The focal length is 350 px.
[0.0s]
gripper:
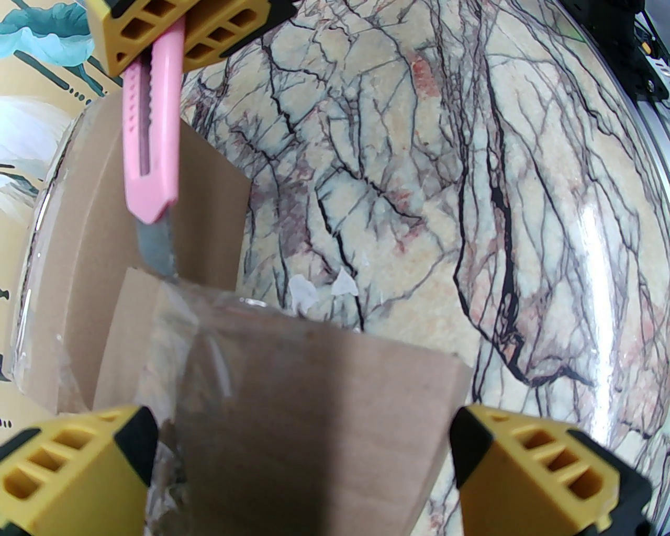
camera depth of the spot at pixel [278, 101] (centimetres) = 37
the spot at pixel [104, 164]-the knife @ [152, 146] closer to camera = knife @ [152, 146]
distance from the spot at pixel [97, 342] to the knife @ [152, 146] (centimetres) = 13
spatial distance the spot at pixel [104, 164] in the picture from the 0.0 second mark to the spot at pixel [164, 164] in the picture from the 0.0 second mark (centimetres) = 12
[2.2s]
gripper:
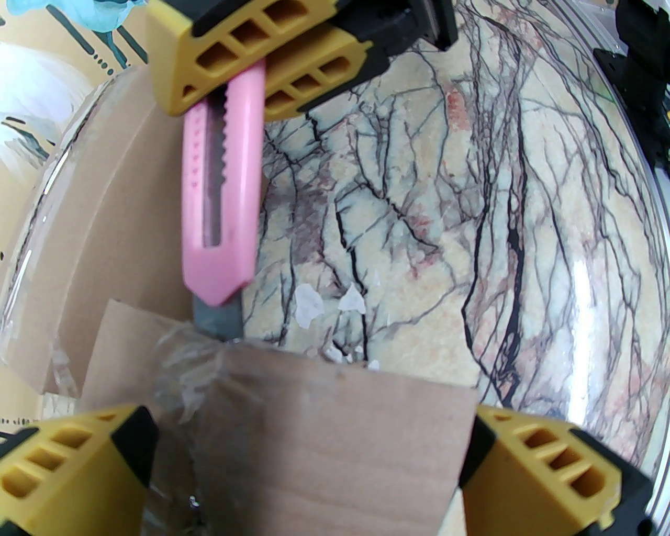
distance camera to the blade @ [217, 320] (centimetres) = 10
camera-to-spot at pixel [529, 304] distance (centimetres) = 21
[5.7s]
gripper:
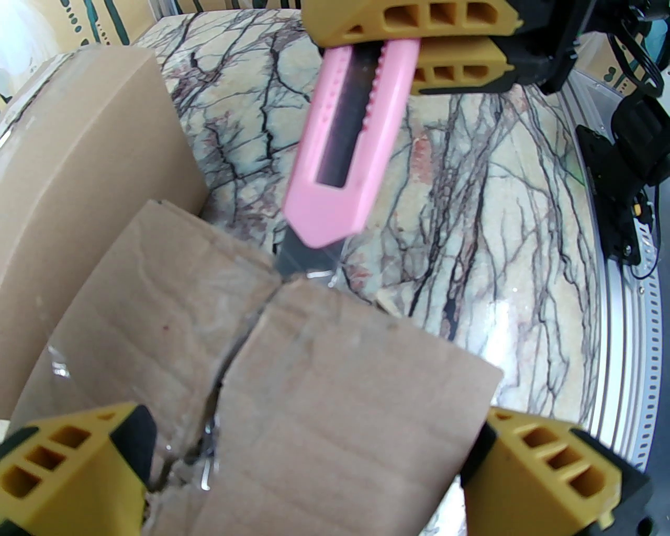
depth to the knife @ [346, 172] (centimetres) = 10
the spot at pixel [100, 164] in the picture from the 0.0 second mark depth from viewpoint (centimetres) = 19
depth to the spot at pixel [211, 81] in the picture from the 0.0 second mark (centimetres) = 47
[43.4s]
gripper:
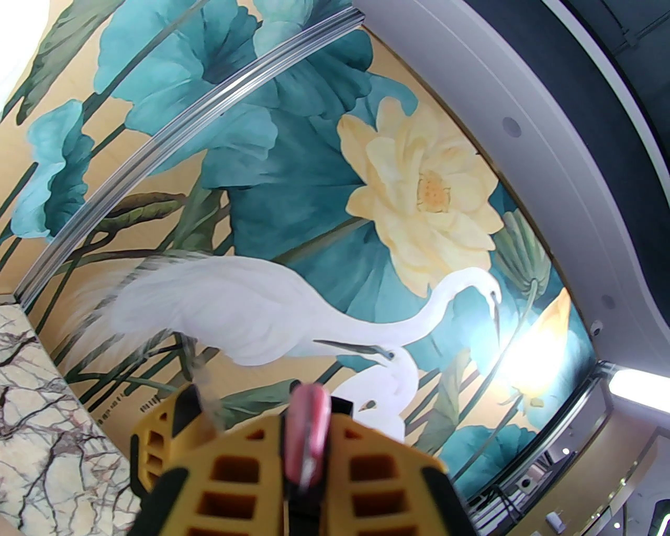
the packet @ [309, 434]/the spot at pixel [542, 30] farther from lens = spot at pixel [542, 30]
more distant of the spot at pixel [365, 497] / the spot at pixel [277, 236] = spot at pixel [277, 236]
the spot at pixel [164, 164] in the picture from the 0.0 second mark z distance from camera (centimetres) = 11
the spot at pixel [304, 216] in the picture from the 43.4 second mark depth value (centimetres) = 61
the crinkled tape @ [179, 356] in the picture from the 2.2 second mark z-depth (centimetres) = 10
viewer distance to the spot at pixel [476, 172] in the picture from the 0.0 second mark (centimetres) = 24
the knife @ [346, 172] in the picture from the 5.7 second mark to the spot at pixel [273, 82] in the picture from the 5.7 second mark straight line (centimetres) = 34
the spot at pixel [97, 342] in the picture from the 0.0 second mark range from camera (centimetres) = 17
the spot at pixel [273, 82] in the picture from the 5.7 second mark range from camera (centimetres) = 38
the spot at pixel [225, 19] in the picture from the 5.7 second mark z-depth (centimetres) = 47
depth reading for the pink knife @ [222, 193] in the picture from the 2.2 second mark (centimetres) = 9
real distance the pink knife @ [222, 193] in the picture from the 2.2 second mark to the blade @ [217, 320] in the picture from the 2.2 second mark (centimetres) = 4
